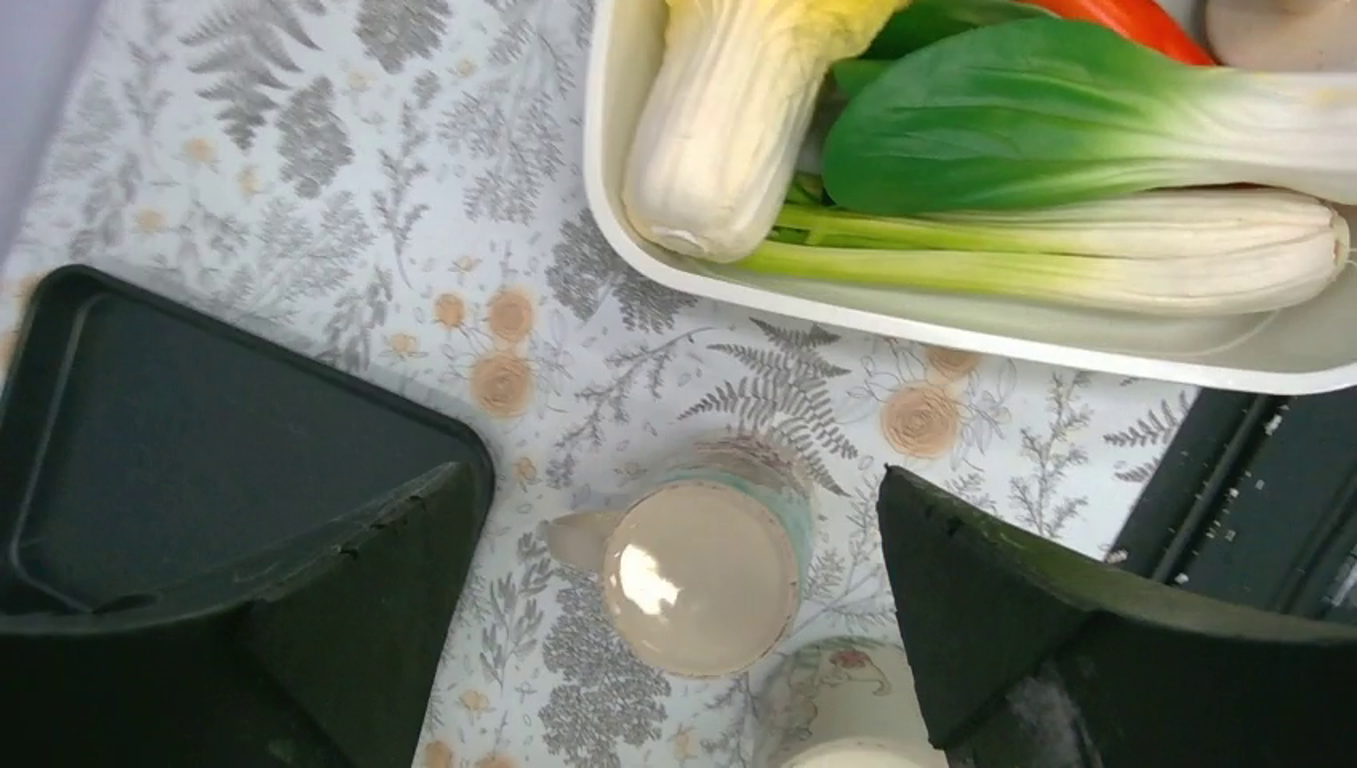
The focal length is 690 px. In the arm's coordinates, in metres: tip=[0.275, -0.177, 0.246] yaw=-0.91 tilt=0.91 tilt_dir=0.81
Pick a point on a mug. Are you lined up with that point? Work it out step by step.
Mug: pixel (700, 552)
Where the gripper would land if lowered vertically: (756, 436)
Error right in the picture ≈ -0.010 m
Error up in the picture ≈ -0.037 m
Picture right, in the arm's axes = (cos(yaw), sin(yaw)) = (cos(-0.91), sin(-0.91)) = (0.614, -0.790)
Picture up, in the arm's axes = (-sin(yaw), cos(yaw)) = (0.790, 0.614)
Move = error right × picture right + error up × picture up = -0.010 × (0.614, -0.790) + (-0.037) × (0.790, 0.614) = (-0.035, -0.015) m
Goal = tip + move = (0.275, -0.177) + (-0.035, -0.015) = (0.240, -0.192) m
Length of the move = √((-0.035)² + (-0.015)²) = 0.038 m
Lined up (within 0.02 m)? 0.038 ≥ 0.02, so no
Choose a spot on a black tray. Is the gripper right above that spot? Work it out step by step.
Black tray: pixel (196, 444)
Where the gripper would land if lowered vertically: (756, 436)
Error right in the picture ≈ -0.365 m
Error up in the picture ≈ -0.009 m
Picture right, in the arm's axes = (cos(yaw), sin(yaw)) = (cos(-0.91), sin(-0.91)) = (0.614, -0.790)
Picture up, in the arm's axes = (-sin(yaw), cos(yaw)) = (0.790, 0.614)
Move = error right × picture right + error up × picture up = -0.365 × (0.614, -0.790) + (-0.009) × (0.790, 0.614) = (-0.231, 0.283) m
Goal = tip + move = (0.275, -0.177) + (-0.231, 0.283) = (0.044, 0.106) m
Length of the move = √((-0.231)² + 0.283²) = 0.365 m
Lined up (within 0.02 m)? 0.365 ≥ 0.02, so no
